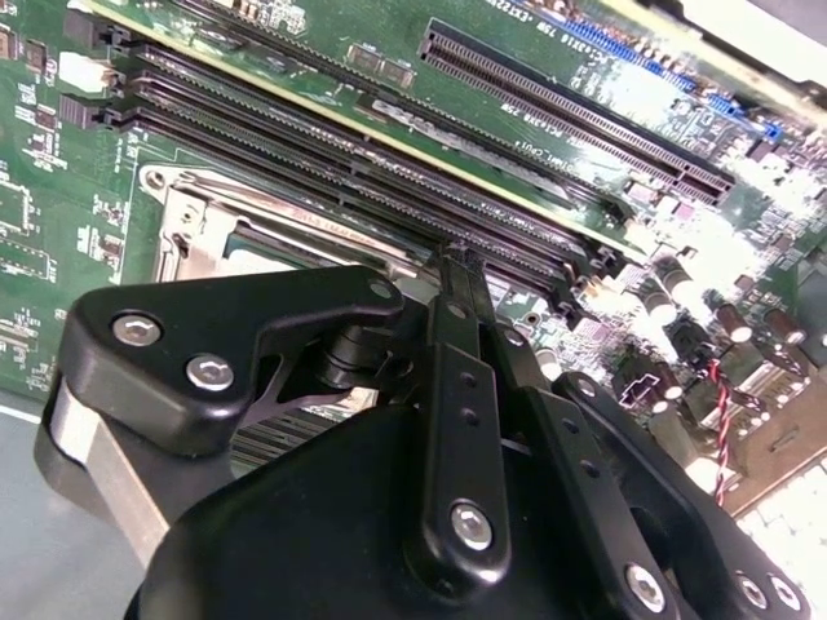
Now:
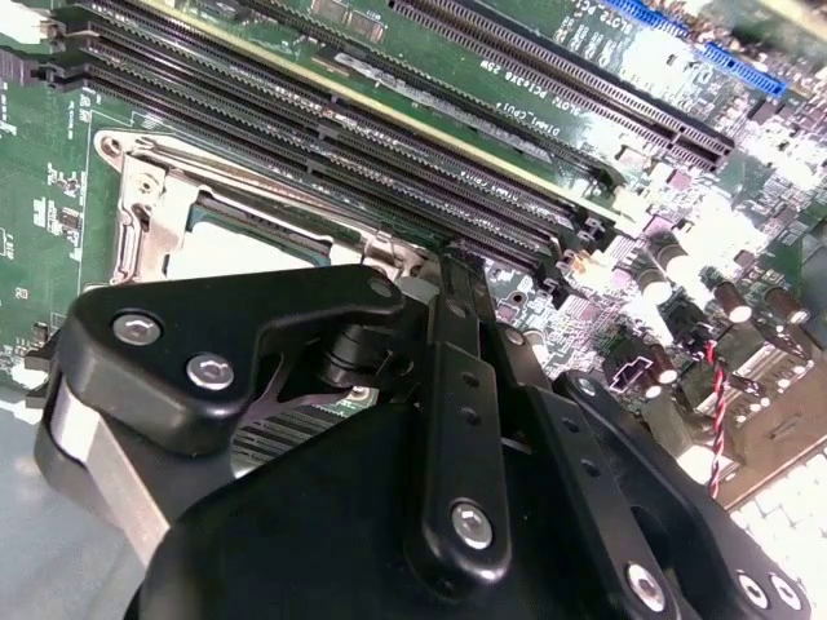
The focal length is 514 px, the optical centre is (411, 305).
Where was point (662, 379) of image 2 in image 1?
[668, 394]
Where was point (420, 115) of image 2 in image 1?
[449, 157]
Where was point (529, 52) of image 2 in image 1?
[544, 97]
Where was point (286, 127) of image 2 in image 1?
[321, 163]
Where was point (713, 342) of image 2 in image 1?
[716, 361]
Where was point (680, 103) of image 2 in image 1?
[684, 143]
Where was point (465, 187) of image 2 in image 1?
[485, 218]
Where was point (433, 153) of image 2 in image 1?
[456, 186]
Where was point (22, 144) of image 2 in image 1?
[71, 177]
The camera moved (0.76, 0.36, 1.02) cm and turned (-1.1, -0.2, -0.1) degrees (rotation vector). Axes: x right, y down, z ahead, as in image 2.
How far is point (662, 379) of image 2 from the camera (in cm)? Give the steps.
Match in image 1: (668, 394)
Lens distortion: small
Corrected for the turn = (668, 394) rotated by (1.1, 0.2, 0.1) degrees = (669, 384)
Parallax in x = 669 - 662 = 7 px, too small to triangulate
Depth ≈ 16.3 cm
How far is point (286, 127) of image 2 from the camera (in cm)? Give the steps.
Match in image 1: (321, 163)
Lens distortion: small
Corrected for the turn = (321, 163) rotated by (1.1, 0.2, 0.1) degrees = (323, 152)
Parallax in x = 323 - 286 = 37 px
Pixels from centre = 323 - 411 = -88 px
Depth = (focal length * move right - pixels from centre * move ahead) / parallax = (514 * 0.76 - (-88) * 1.02) / 37 = (390.64 - (-89.76)) / 37 = 480.4 / 37 = 13.0 cm
